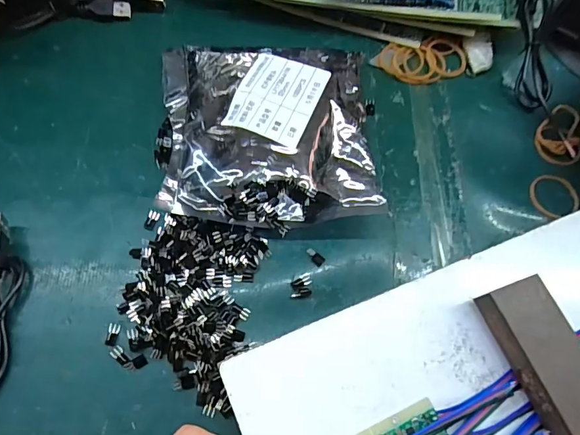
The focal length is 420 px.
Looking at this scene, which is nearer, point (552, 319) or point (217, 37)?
point (552, 319)

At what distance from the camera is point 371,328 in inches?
8.53

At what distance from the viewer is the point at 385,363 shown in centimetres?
21.2

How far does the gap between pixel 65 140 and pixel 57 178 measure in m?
0.03

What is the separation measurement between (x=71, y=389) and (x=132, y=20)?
0.872ft

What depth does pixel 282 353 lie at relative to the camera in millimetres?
207

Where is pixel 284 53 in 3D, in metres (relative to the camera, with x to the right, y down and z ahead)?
(-0.004, -0.112, 0.289)

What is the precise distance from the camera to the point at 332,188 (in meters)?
0.26

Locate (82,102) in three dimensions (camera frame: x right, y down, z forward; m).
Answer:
(-0.147, -0.081, 0.286)

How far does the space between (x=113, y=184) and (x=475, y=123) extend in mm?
255

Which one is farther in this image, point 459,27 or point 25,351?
point 459,27

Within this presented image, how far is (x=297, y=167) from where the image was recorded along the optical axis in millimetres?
244

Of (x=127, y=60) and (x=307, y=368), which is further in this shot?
(x=127, y=60)

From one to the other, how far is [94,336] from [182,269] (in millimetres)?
62

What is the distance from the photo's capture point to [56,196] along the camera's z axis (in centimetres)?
26.0

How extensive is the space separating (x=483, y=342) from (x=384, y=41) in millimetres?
227

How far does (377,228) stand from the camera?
0.27 m

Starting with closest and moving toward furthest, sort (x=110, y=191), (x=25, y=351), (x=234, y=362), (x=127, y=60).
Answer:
(x=234, y=362)
(x=25, y=351)
(x=110, y=191)
(x=127, y=60)

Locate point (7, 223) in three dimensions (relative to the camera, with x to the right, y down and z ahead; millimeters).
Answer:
(-175, 4, 247)

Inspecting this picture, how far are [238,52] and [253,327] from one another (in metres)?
0.18

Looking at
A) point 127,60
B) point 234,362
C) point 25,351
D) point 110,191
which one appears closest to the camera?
point 234,362

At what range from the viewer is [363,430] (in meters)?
0.20

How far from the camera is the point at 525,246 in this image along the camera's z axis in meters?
0.24
